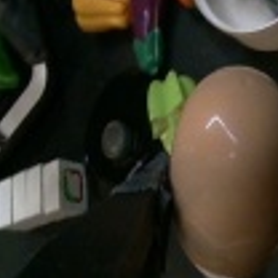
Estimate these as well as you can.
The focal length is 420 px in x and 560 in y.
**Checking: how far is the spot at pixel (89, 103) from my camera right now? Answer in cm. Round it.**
47 cm

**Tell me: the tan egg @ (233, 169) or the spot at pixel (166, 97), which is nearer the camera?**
The tan egg @ (233, 169)

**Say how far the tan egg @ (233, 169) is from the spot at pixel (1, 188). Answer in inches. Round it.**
17 in

